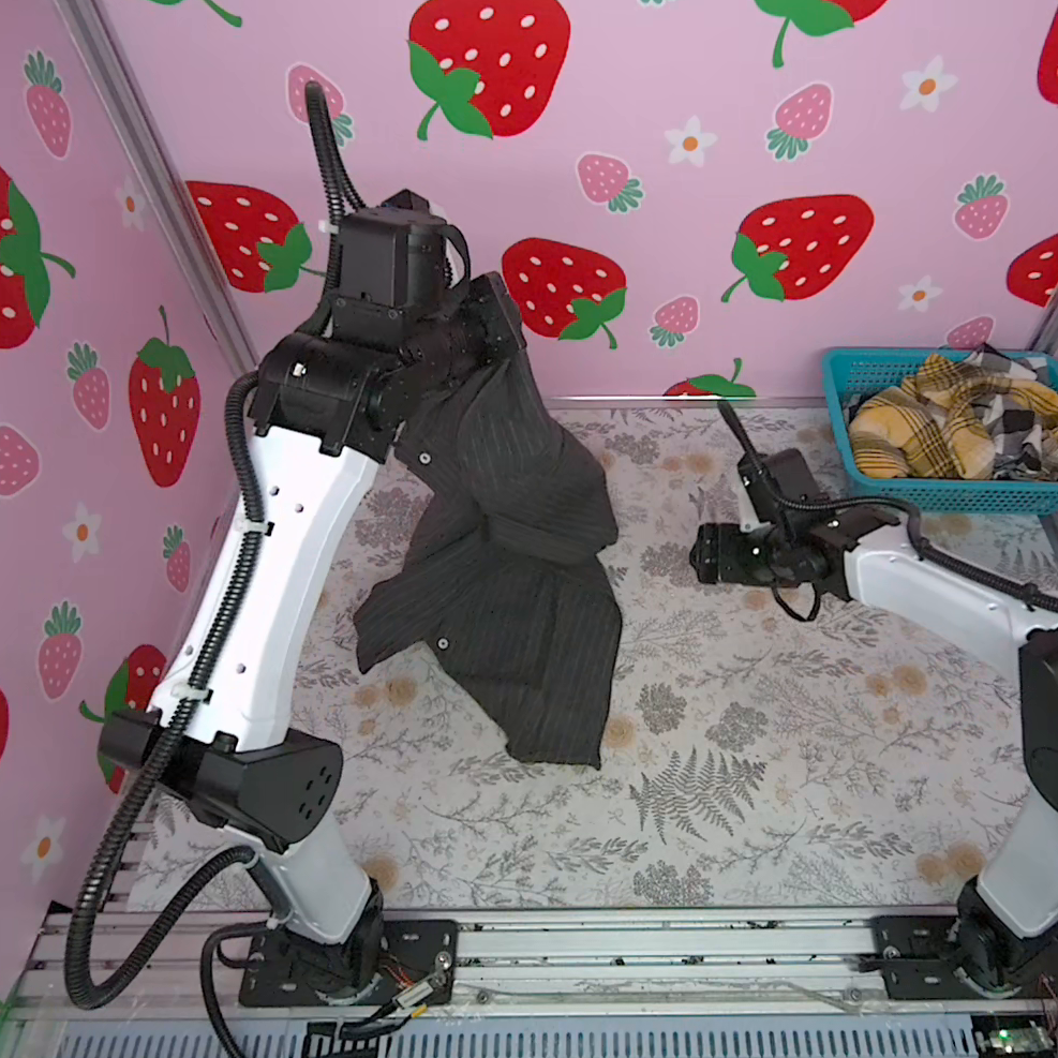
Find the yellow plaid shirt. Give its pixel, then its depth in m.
(978, 414), 1.085 m
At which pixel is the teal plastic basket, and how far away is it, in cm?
(850, 372), 117.3 cm
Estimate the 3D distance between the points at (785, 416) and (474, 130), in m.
0.617
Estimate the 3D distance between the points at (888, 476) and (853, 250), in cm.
31.3
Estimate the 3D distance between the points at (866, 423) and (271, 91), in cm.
84.7
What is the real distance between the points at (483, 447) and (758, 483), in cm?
27.6
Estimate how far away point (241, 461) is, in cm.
44.3
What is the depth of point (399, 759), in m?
0.885
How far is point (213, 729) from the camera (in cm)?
42.4
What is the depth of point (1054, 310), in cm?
112.2
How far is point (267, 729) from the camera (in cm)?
44.6
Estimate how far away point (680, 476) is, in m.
1.147
